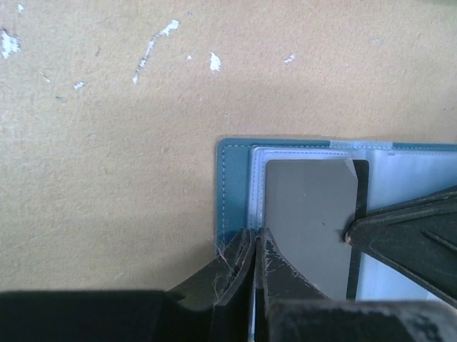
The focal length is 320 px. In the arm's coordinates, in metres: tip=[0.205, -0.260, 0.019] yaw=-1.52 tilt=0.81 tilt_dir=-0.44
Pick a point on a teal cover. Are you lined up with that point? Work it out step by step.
Teal cover: pixel (234, 186)
Spot straight below the gripper: (247, 229)
Gap right in the picture ≈ -0.008 m
Gap up in the picture ≈ 0.022 m
Picture right, in the arm's axes = (cos(yaw), sin(yaw)) = (cos(-1.52), sin(-1.52)) = (0.051, -0.999)
Picture up, in the arm's axes = (-sin(yaw), cos(yaw)) = (0.999, 0.051)
Move = gap right × picture right + gap up × picture up = -0.008 × (0.051, -0.999) + 0.022 × (0.999, 0.051) = (0.022, 0.009) m
New position = tip + move = (0.205, -0.260) + (0.022, 0.009) = (0.227, -0.251) m
Distance to move = √(0.022² + 0.009²) = 0.024 m
Lined up (within 0.02 m)? 0.024 ≥ 0.02, so no
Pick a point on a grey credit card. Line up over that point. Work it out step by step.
Grey credit card: pixel (306, 215)
Spot straight below the gripper: (247, 229)
Gap right in the picture ≈ 0.030 m
Gap up in the picture ≈ 0.005 m
Picture right, in the arm's axes = (cos(yaw), sin(yaw)) = (cos(-1.52), sin(-1.52)) = (0.051, -0.999)
Picture up, in the arm's axes = (-sin(yaw), cos(yaw)) = (0.999, 0.051)
Move = gap right × picture right + gap up × picture up = 0.030 × (0.051, -0.999) + 0.005 × (0.999, 0.051) = (0.007, -0.030) m
New position = tip + move = (0.205, -0.260) + (0.007, -0.030) = (0.212, -0.290) m
Distance to move = √(0.007² + (-0.030)²) = 0.031 m
Already lined up (within 0.02 m)? 0.031 ≥ 0.02, so no
